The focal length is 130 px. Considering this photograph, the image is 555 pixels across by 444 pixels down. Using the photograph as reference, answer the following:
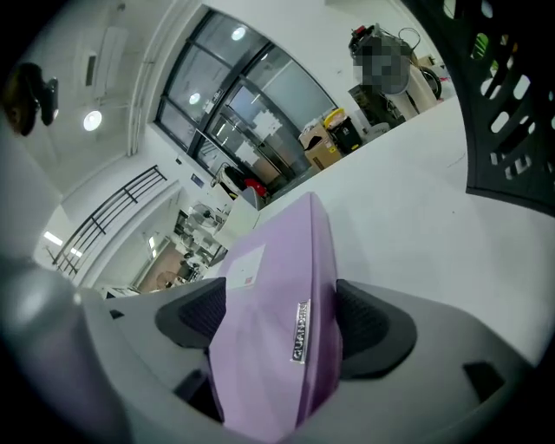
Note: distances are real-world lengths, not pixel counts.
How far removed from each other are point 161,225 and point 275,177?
5.12m

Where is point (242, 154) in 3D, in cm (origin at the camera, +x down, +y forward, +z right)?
(-158.1, 306.9, -89.2)

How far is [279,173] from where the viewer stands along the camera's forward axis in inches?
126.81

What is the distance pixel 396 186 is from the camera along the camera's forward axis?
0.422ft

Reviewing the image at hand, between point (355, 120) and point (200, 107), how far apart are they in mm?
3465

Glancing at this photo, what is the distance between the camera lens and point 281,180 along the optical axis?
3371 millimetres

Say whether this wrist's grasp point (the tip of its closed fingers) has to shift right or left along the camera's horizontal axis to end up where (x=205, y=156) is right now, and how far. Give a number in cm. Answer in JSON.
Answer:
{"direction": "left", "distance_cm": 207.1}

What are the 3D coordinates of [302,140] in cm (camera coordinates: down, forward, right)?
(-141.6, 220.7, 45.4)

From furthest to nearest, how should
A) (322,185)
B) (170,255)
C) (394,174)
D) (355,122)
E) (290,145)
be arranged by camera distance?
(170,255) → (290,145) → (355,122) → (322,185) → (394,174)

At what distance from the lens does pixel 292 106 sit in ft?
7.11

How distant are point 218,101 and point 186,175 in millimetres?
2383

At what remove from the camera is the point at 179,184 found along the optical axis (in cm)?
376.5

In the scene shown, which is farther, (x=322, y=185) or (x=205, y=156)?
(x=205, y=156)

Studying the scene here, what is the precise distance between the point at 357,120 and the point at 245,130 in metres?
2.33

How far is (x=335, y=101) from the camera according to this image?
5.923ft

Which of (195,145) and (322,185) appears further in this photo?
(195,145)

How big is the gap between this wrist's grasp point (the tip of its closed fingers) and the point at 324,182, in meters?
0.24

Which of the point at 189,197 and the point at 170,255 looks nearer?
the point at 189,197

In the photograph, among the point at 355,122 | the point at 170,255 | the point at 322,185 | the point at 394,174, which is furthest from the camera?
the point at 170,255

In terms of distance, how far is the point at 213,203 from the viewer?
4043 mm

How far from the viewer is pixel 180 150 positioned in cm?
309.2

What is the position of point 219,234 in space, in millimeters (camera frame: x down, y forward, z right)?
(49, 351, -164)

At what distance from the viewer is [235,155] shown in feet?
10.23

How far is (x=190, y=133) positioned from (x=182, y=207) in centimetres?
298.6

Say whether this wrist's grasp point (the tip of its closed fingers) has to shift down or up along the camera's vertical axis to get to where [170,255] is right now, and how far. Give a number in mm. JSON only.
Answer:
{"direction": "down", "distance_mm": 2219}

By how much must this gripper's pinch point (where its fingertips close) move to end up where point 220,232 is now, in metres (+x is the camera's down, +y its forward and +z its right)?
(-0.009, 0.241, -0.152)

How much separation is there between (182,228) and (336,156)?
7779mm
